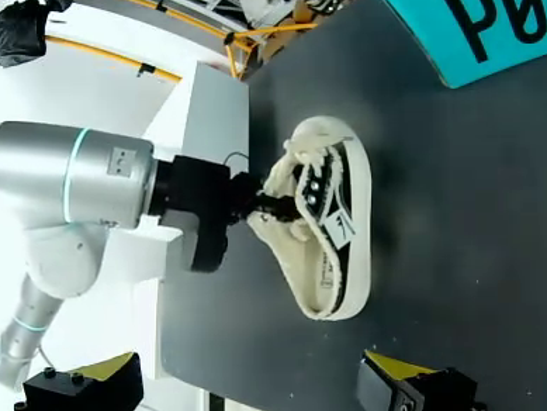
Determine whether point (144,318) is located at a distance greater than 66 centimetres from the camera. Write 1 for yes and 0 for no.
1
Tell me the distance between the camera and point (220,133). [centimetres] Number only.
55.3
Camera-to-point (6,249) range in centimetres? Number only.
106.9
Calculate the distance from point (220,133) to point (422,325). [centimetres] Number only.
46.7
